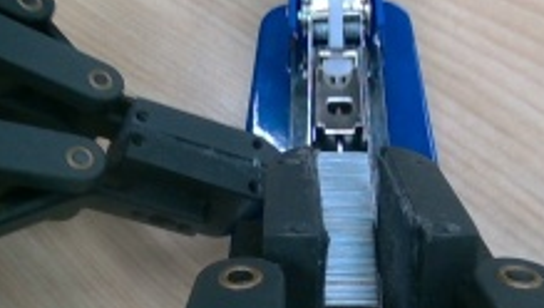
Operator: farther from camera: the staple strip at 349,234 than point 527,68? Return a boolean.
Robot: false
